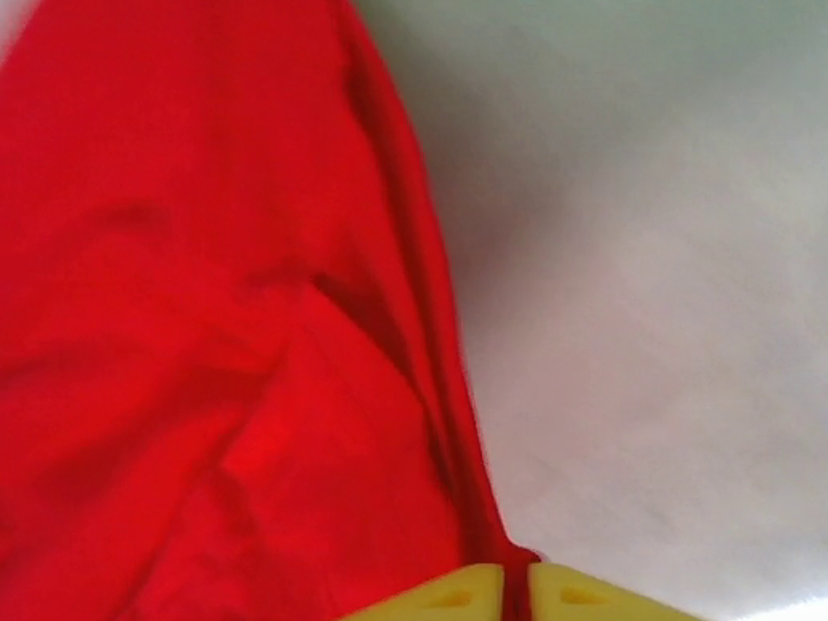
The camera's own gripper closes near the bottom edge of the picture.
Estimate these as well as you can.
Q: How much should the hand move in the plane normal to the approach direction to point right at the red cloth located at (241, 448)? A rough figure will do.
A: The in-plane displacement from the gripper axis to the red cloth located at (241, 448) amounts to 0.10 m left and 0.06 m down.
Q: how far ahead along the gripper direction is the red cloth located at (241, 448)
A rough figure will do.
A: Moving straight along its axis, the tool tip reaches the level of the red cloth after 0.13 m.
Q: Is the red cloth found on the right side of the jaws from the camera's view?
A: no
